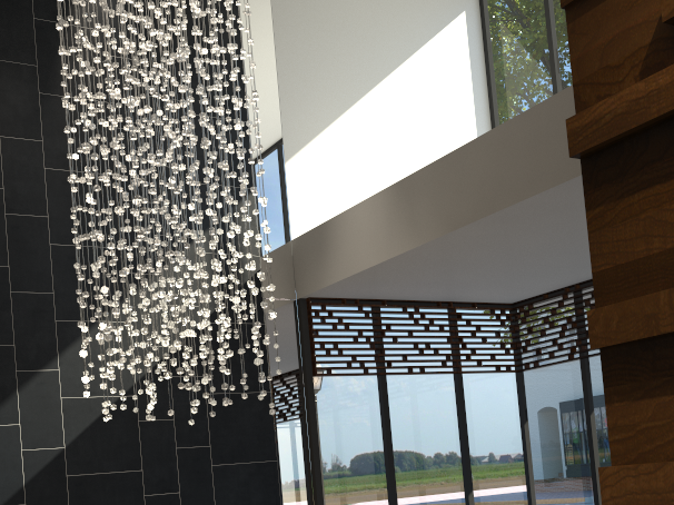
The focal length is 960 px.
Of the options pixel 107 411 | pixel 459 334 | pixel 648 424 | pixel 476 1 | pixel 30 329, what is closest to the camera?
pixel 648 424

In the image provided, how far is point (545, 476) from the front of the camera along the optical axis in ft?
28.3

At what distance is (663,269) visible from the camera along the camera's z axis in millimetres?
1064

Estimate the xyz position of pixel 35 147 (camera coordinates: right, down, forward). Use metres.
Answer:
(-2.17, -0.72, 7.27)

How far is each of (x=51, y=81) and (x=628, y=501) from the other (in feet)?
23.0

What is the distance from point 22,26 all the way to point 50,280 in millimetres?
1870

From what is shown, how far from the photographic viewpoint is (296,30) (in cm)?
871

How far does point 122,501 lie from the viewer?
6.89 metres

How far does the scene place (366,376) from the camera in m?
8.20

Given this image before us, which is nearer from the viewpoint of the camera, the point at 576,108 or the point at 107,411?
the point at 576,108

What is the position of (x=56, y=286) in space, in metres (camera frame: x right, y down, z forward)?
(-2.02, 0.26, 7.08)

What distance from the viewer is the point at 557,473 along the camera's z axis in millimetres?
8483

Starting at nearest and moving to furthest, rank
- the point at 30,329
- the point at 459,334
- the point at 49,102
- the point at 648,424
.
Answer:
the point at 648,424 → the point at 30,329 → the point at 49,102 → the point at 459,334

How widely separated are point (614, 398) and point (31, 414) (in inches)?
245

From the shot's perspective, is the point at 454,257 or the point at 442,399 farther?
the point at 442,399

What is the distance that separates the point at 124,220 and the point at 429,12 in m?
3.80

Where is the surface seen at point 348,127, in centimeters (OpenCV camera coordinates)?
(11, -106, 875)

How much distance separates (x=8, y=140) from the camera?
23.6 feet

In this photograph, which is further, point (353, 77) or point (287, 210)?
point (353, 77)

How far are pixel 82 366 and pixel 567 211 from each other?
11.8 ft

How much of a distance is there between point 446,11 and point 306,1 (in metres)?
1.55

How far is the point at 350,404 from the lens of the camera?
8054 millimetres

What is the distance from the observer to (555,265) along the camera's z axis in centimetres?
755
